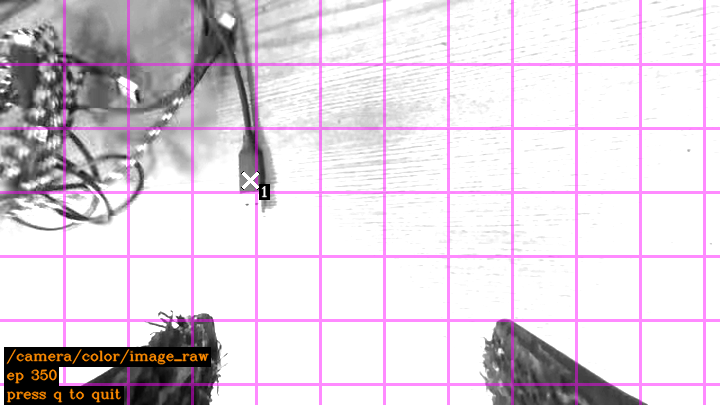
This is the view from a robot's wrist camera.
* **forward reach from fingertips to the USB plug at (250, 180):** 5.2 in
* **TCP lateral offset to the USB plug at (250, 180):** 2.6 in left
